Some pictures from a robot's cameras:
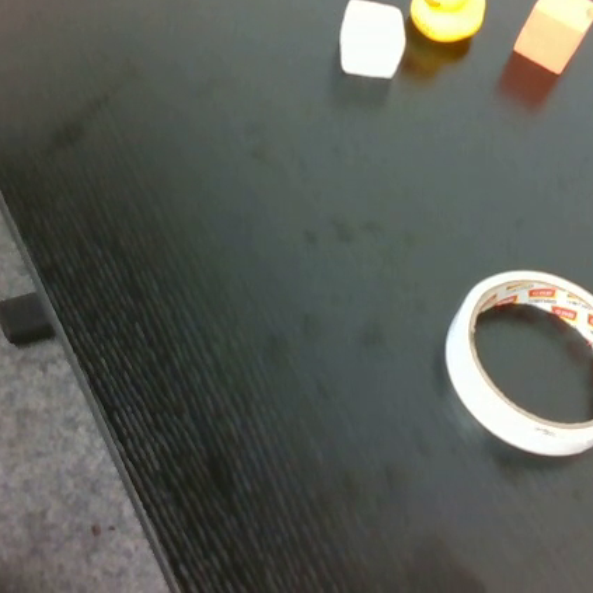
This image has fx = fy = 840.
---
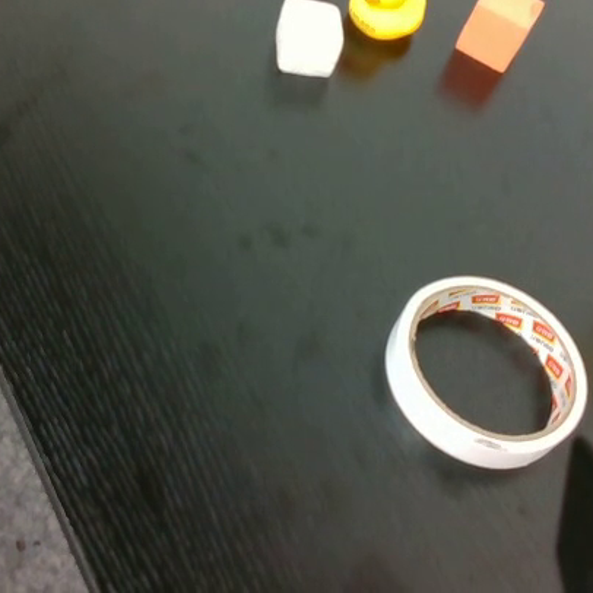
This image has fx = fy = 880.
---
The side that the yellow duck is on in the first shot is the right.
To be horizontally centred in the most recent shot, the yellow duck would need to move left.
